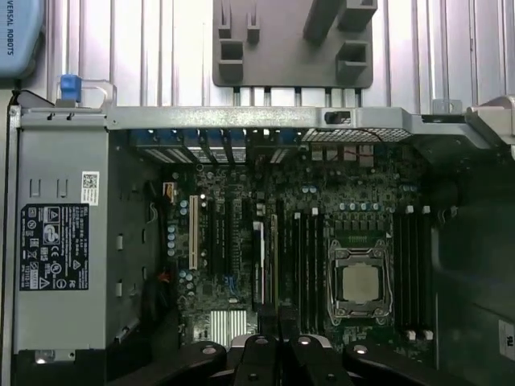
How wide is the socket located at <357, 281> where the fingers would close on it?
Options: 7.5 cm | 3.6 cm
7.5 cm
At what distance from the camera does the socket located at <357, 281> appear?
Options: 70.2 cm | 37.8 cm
37.8 cm
